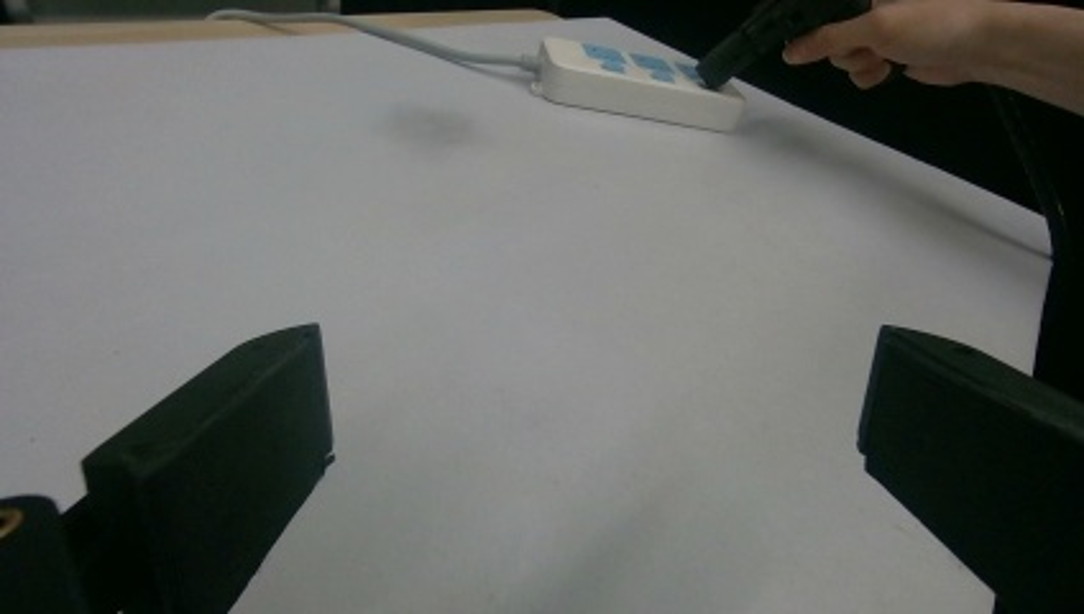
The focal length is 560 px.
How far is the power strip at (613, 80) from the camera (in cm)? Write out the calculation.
Real span ≈ 16.6 cm
Endpoints: (539, 67), (743, 103)
Span in the image = √((743 - 539)² + (103 - 67)²) = 207 px
Depth = focal length × real span / span in the image = 560 × 16.6 / 207 = 44.9 cm
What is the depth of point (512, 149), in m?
0.351
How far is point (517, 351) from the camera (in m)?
0.223
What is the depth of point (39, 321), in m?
0.184
